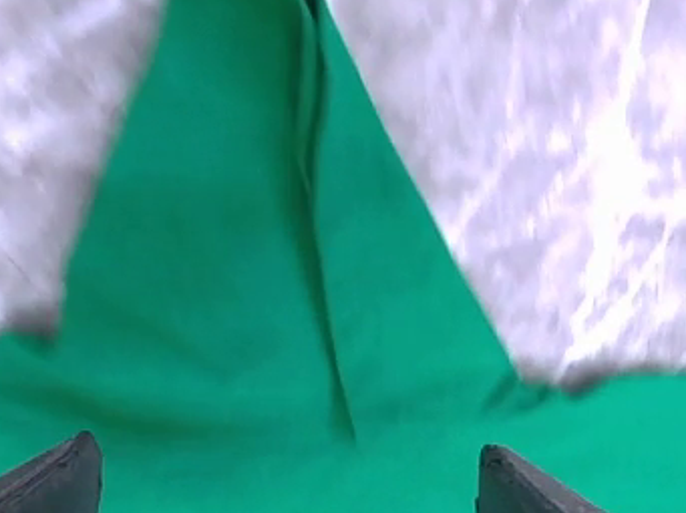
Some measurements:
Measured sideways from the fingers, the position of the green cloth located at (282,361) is 0.5 centimeters left.
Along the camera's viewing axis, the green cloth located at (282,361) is 23.8 centimeters out.
